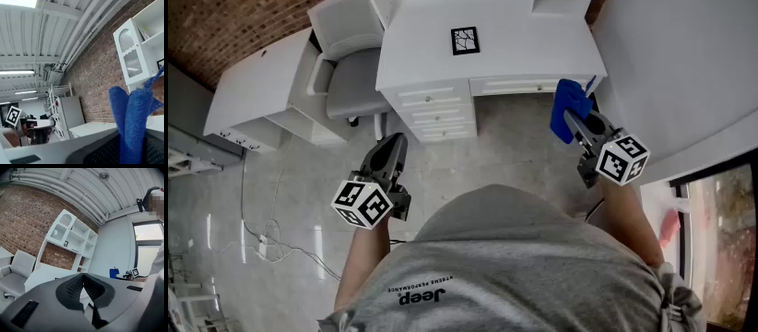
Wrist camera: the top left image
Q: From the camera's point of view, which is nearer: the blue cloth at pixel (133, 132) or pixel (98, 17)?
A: blue cloth at pixel (133, 132)
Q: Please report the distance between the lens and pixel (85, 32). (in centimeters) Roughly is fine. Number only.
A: 185
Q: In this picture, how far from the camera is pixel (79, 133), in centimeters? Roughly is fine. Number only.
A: 174
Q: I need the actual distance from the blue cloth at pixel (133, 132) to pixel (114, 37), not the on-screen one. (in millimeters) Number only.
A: 1137
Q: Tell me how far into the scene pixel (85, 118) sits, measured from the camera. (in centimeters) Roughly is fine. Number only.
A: 270
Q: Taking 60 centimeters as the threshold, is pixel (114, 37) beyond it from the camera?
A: Yes.
